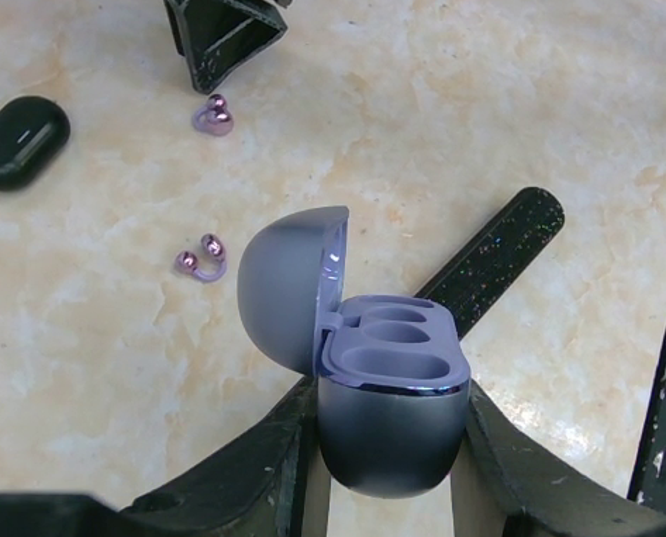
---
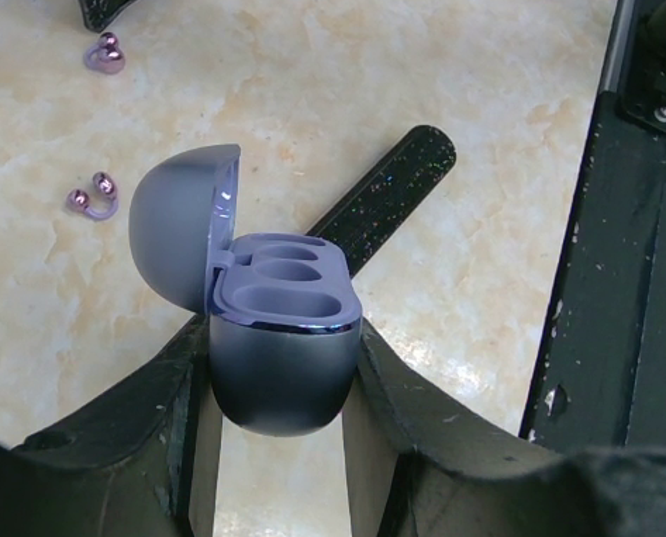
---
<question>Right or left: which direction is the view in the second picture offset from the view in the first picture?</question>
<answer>Right.</answer>
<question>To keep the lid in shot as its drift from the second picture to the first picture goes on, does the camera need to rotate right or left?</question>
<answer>Right.</answer>
